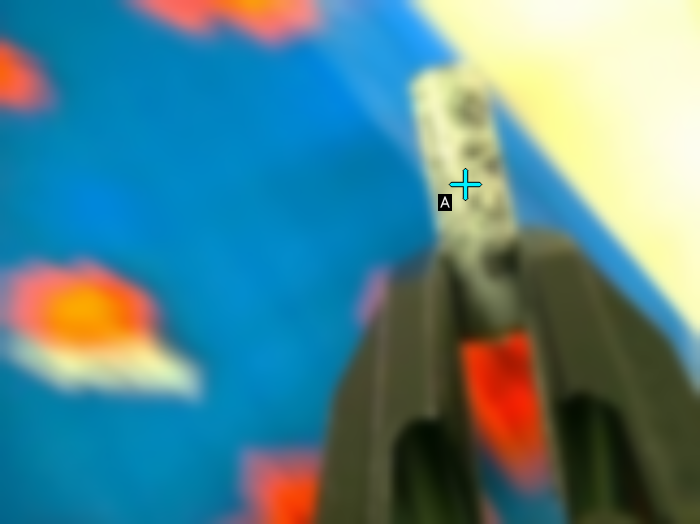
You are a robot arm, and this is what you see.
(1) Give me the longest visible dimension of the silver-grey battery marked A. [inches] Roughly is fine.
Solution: 2 inches
